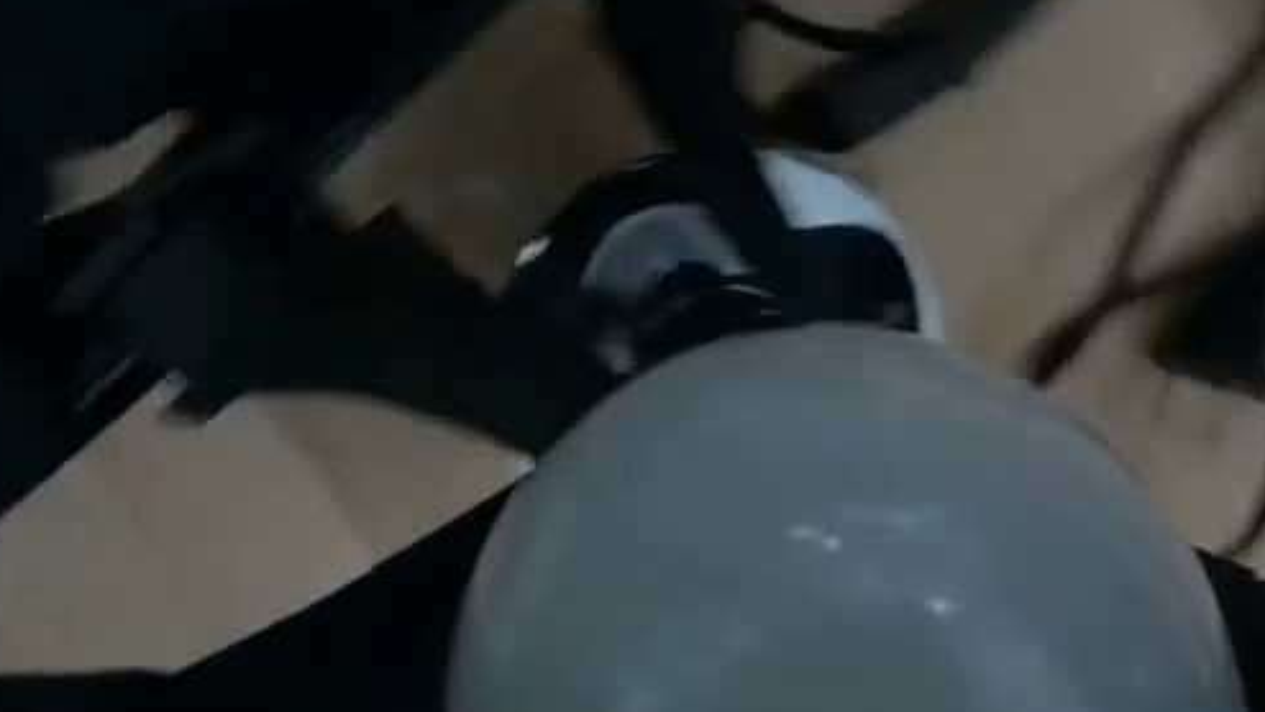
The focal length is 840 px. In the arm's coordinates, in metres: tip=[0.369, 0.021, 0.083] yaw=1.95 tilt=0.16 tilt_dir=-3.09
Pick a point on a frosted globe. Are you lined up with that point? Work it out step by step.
Frosted globe: at (841, 580)
Going straight down, the gripper lands at: (785, 494)
Gap right in the image ≈ -0.003 m
Gap up in the image ≈ 0.013 m (measured parallel to the ground, though from here the point appears below the landing spot)
Image right, in the arm's axes = (cos(yaw), sin(yaw)) = (cos(1.95), sin(1.95)) = (-0.370, 0.929)
Image up, in the arm's axes = (-sin(yaw), cos(yaw)) = (-0.929, -0.370)
Move = gap right × image right + gap up × image up = -0.003 × (-0.370, 0.929) + 0.013 × (-0.929, -0.370) = (-0.011, -0.008) m
New position = tip + move = (0.369, 0.021) + (-0.011, -0.008) = (0.358, 0.013) m
Length of the move = √((-0.011)² + (-0.008)²) = 0.014 m
Lined up (within 0.02 m)? 0.014 < 0.02, so yes
